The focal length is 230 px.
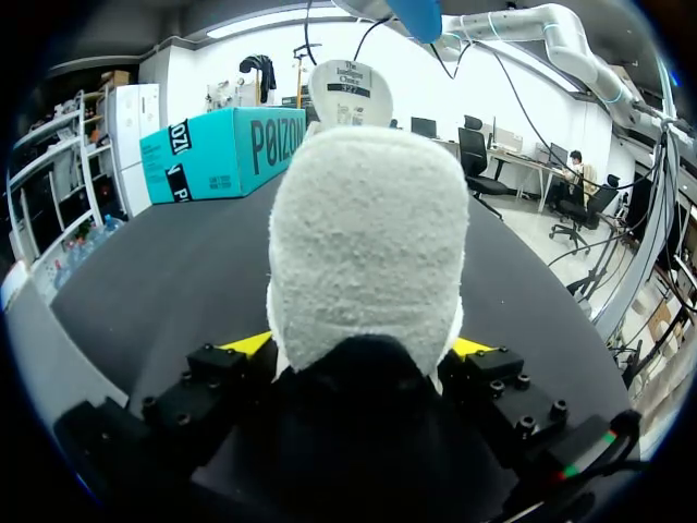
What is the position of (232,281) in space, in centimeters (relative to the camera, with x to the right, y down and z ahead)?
(-10.3, 2.2, 17.6)

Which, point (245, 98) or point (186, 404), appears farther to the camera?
point (245, 98)

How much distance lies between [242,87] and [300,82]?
1133 mm

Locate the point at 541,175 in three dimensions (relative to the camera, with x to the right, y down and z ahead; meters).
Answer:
(2.906, -1.240, 2.487)

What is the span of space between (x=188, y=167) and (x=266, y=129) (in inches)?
6.68

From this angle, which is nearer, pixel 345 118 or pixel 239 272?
pixel 345 118

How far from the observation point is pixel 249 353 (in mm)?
76

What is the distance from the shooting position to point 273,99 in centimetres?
219.5

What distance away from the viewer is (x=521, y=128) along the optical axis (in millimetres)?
2462

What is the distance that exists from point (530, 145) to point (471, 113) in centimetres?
128.2

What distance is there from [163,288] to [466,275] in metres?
0.283

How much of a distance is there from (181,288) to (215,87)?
3.712 metres

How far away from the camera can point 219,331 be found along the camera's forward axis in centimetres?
13.1

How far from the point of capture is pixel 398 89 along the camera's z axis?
2359 mm

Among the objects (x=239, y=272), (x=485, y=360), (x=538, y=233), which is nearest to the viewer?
(x=485, y=360)

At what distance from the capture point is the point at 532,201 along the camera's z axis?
120.05 inches

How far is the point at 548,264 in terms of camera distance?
1.463 meters

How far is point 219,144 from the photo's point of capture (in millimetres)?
295

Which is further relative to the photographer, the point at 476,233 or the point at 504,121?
the point at 504,121

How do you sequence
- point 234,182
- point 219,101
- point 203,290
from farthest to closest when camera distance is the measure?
point 219,101 → point 234,182 → point 203,290

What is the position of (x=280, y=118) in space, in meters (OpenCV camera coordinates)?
(-0.167, -0.316, 0.438)

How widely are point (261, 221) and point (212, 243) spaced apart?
70 mm

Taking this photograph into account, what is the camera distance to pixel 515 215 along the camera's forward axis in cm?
237.0
